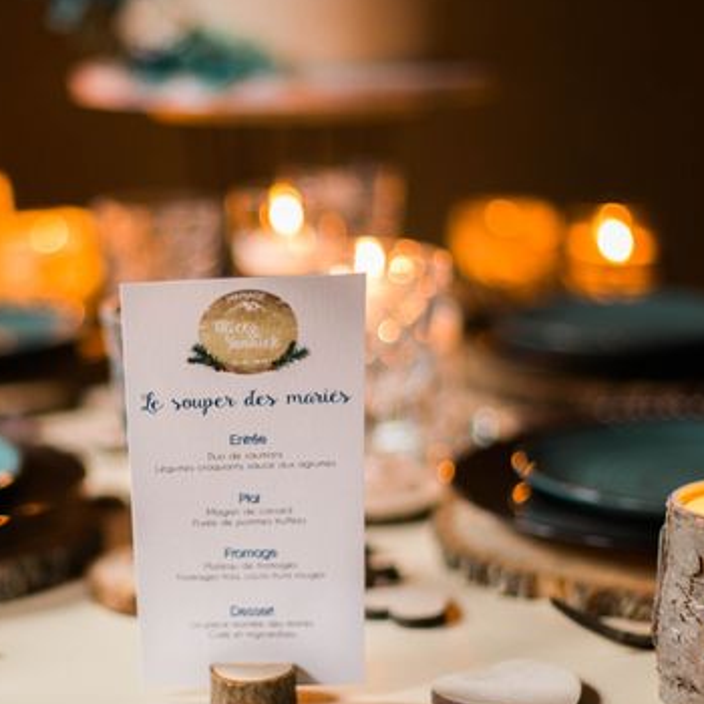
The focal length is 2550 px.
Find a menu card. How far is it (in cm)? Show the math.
Pixel: (250, 475)
Endpoints: (242, 282), (254, 660)
Size in pixels = √((254 - 242)² + (660 - 282)²) = 378 px
Physical size ≈ 16.4 cm
Depth = focal length · physical size / size in pixels = 2550 · 16.4 / 378 = 110.6 cm
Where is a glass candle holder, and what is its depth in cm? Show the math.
Pixel: (405, 338)
Endpoints: (403, 453), (407, 240)
Size in pixels = √((407 - 403)² + (453 - 240)²) = 213 px
Physical size ≈ 12.3 cm
Depth = focal length · physical size / size in pixels = 2550 · 12.3 / 213 = 147.3 cm
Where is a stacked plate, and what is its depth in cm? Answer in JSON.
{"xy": [636, 475], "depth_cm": 133.1}
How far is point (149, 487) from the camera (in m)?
1.108
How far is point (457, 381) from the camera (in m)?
1.715
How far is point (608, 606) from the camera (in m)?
1.212
